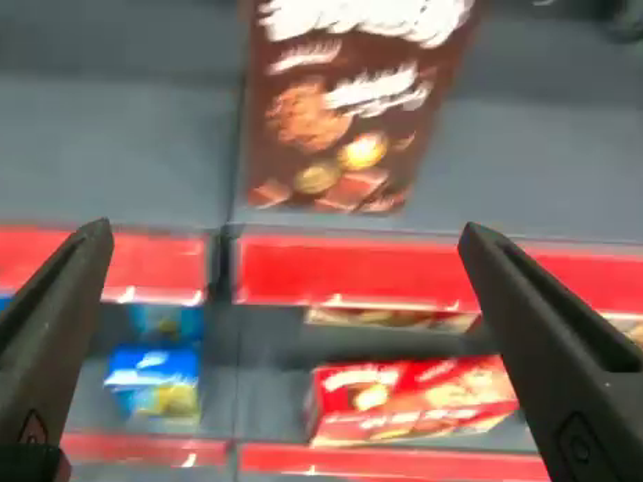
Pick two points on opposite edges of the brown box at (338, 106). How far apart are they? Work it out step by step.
Physical size ~ 8.7 cm
Opposite edges: (247, 106), (438, 106)
Size in pixels = 438 - 247 = 191 px
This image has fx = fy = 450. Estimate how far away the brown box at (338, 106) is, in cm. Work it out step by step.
Distance = focal length * physical size / size in pixels = 450 * 8.7 / 191 = 20.5 cm
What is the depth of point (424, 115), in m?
0.209
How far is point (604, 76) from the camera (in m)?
0.361
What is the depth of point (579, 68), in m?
0.369
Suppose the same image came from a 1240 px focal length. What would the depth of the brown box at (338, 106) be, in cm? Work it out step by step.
Distance = focal length * physical size / size in pixels = 1240 * 8.7 / 191 = 56.5 cm
